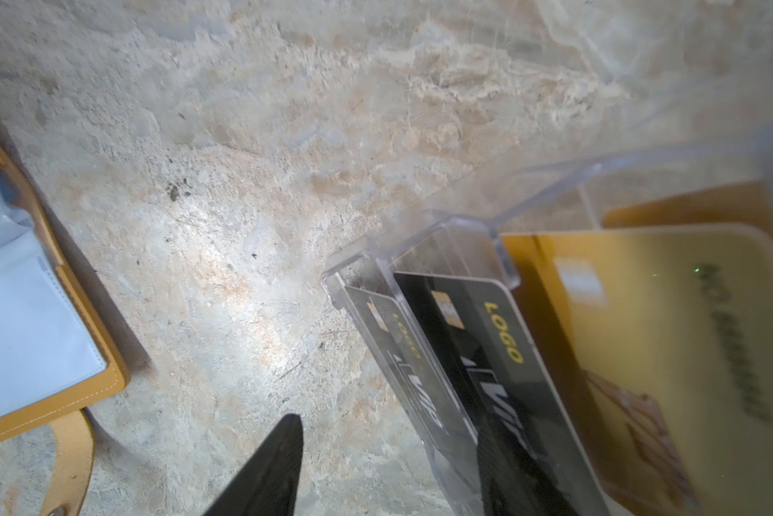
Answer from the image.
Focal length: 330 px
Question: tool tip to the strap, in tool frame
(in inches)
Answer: left: 6.2 in, down: 3.3 in and forward: 1.2 in

